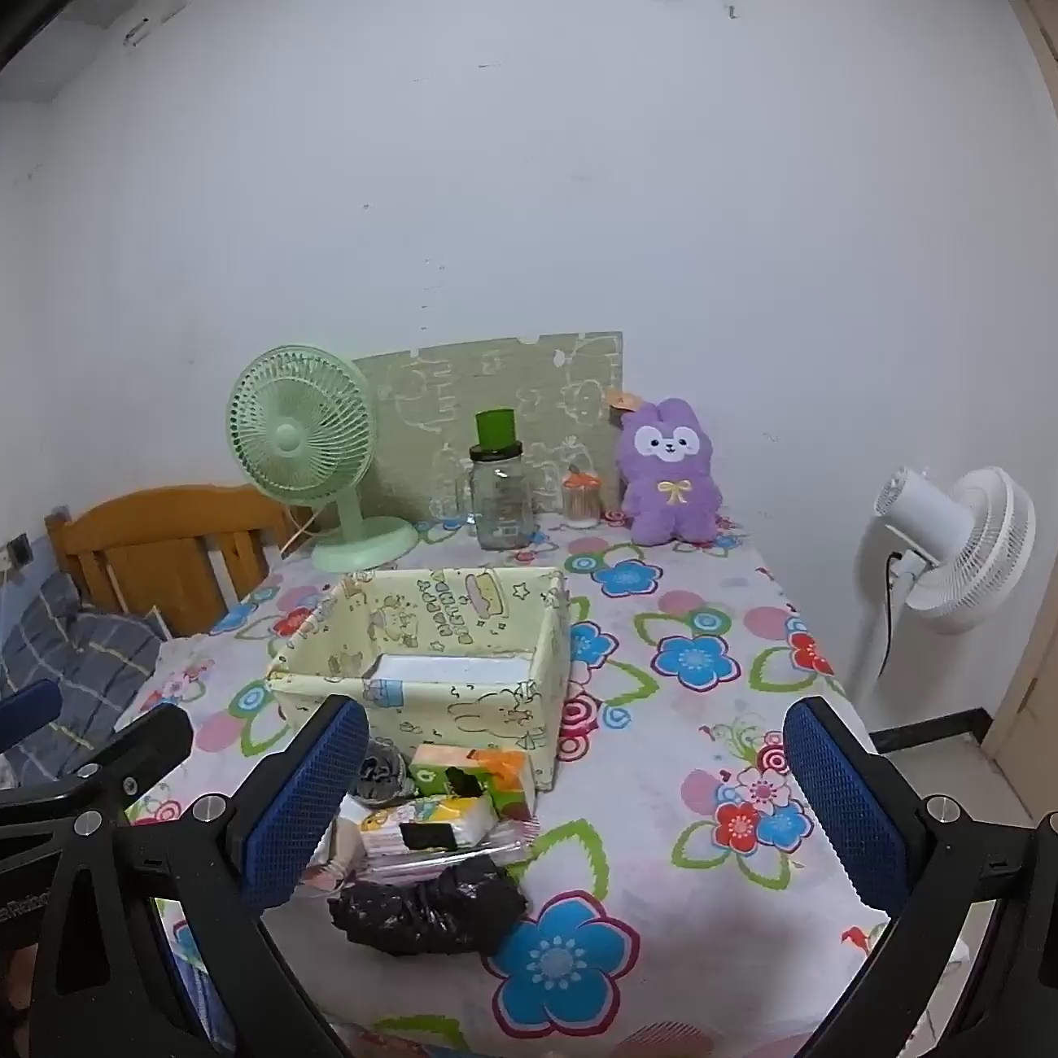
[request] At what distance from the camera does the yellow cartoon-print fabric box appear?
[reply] 43.3 cm
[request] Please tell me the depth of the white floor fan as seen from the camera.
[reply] 58.3 cm
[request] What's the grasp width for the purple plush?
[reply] 12.0 cm
